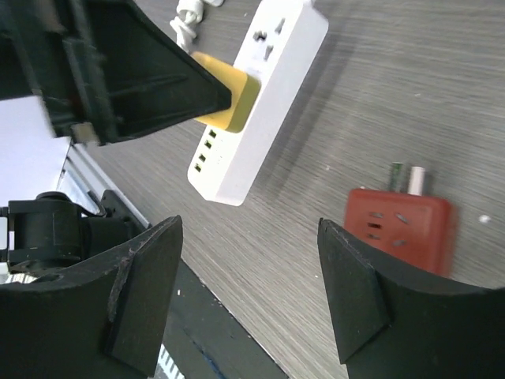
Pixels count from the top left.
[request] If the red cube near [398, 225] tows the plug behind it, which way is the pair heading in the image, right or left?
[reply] right
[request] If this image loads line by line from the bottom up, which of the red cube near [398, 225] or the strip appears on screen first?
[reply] the red cube
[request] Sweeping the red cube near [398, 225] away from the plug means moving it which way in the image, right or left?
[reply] right
